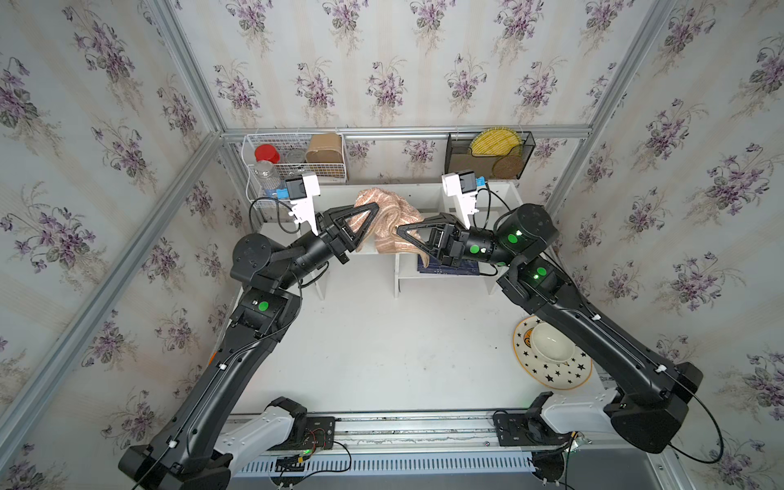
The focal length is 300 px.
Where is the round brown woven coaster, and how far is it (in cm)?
(506, 167), 99.1 cm
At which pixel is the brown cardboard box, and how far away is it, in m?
(327, 148), 0.884 m
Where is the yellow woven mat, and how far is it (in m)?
(491, 143), 0.967 m
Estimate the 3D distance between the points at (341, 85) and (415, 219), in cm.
61.7
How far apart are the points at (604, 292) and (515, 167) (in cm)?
50.0
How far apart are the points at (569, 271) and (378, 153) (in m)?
0.839
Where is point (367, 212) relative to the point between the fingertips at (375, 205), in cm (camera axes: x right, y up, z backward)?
-1.4, -1.4, 0.7
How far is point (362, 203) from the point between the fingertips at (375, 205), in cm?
2.4
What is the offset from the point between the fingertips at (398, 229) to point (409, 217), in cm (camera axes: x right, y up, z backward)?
1.8, 2.1, 0.1
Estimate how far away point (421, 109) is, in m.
0.946
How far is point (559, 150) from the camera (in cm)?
104.7
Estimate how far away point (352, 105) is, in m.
0.929
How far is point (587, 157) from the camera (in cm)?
102.6
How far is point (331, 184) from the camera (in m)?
0.955
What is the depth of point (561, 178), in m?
1.122
